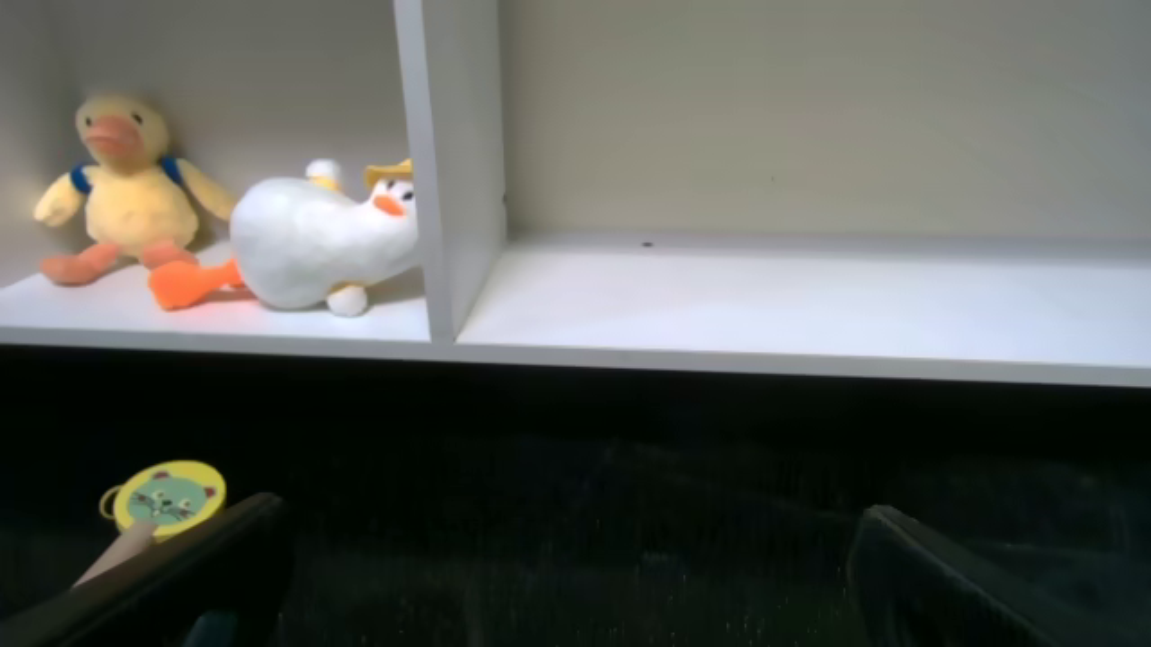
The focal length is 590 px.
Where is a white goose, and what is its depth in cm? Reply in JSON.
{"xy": [315, 243], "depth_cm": 32.0}
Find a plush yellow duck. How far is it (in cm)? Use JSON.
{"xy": [124, 189], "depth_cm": 38.7}
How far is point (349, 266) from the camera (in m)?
0.33
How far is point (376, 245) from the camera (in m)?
0.32
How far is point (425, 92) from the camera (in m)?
0.27
